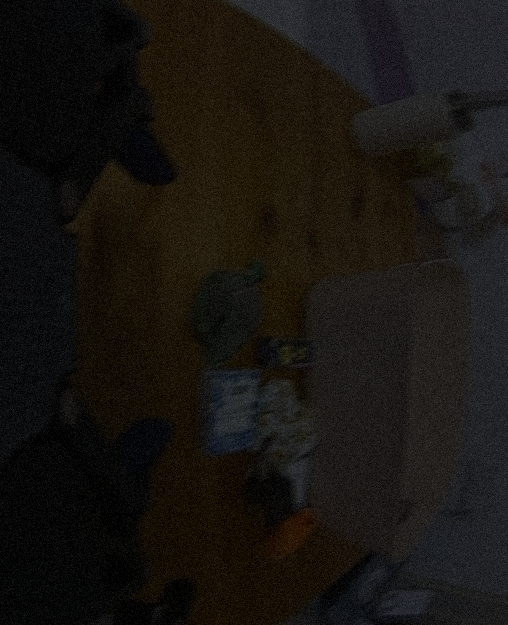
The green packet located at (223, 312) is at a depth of two hundred thirty-nine millimetres.
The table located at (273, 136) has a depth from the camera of three hundred ten millimetres.
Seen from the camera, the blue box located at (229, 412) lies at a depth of two hundred fifty millimetres.
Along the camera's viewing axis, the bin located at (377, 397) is two hundred sixty-one millimetres out.
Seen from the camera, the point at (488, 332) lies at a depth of six hundred twenty-three millimetres.
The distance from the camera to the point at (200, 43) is two hundred forty-six millimetres.
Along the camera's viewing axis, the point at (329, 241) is three hundred seventy-one millimetres out.
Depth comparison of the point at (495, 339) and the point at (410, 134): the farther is the point at (495, 339).
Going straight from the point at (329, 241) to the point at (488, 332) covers four hundred ninety-three millimetres.
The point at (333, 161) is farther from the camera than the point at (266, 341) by ninety-two millimetres.
